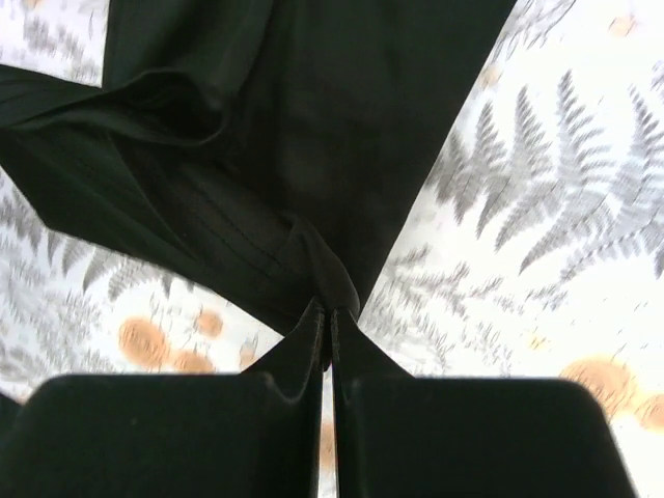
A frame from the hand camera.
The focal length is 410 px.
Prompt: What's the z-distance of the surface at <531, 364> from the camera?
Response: Approx. 23.6 centimetres.

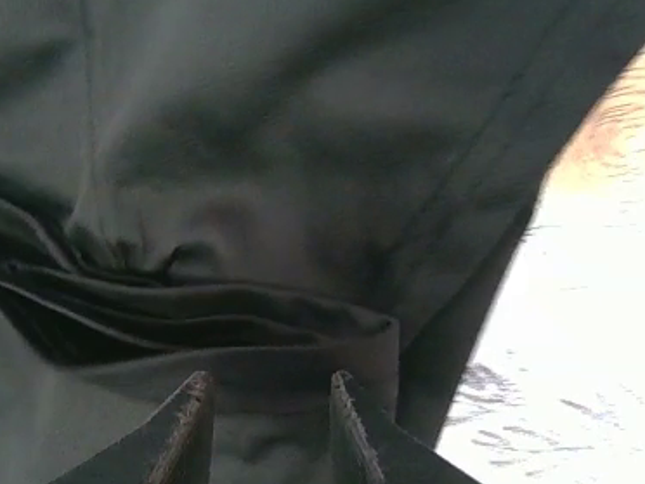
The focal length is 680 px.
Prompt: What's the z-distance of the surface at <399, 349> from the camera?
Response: Approx. 17.7 centimetres.

